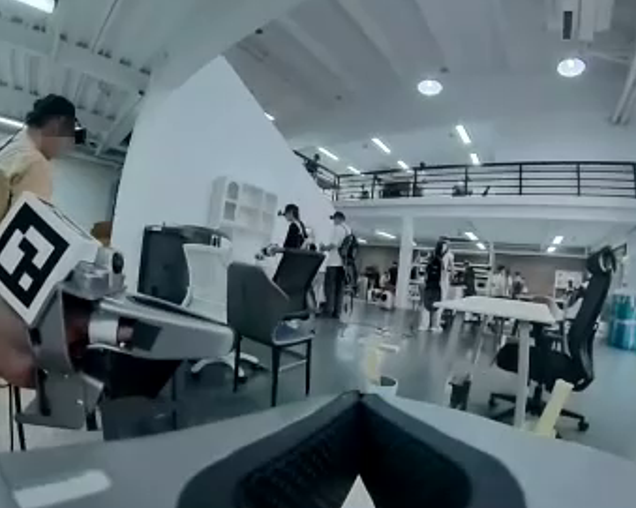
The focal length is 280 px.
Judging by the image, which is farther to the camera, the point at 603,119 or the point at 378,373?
the point at 603,119

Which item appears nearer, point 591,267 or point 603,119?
point 591,267

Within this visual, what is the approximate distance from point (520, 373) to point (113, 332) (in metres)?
1.47

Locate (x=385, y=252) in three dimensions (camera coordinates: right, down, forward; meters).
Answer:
(1.706, -0.051, 7.021)

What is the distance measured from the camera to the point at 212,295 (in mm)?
1788

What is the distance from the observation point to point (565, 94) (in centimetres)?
397.4

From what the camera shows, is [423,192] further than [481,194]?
Yes

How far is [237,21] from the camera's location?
1.53 meters

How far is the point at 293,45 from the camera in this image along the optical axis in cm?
545.5

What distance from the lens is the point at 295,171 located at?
15.869 feet

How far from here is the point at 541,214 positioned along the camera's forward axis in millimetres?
4523

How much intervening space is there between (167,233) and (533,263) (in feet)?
24.80

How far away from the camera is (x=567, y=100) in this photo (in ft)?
13.10

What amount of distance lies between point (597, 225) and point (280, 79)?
319.59 inches

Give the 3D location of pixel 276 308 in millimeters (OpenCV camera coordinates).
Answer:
(-215, 279, 1450)

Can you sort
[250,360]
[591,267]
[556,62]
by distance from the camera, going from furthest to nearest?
[556,62] → [250,360] → [591,267]

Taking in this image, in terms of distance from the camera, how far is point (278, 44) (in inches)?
214.10

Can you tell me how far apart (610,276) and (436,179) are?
586.8 centimetres

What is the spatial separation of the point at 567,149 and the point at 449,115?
2722 mm

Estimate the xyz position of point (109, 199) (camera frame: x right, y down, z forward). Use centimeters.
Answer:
(-360.1, -91.8, 438.3)

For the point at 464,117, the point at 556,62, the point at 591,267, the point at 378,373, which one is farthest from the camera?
the point at 464,117

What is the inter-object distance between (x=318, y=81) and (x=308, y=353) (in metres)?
6.95

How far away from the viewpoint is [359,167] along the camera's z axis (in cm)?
800.6
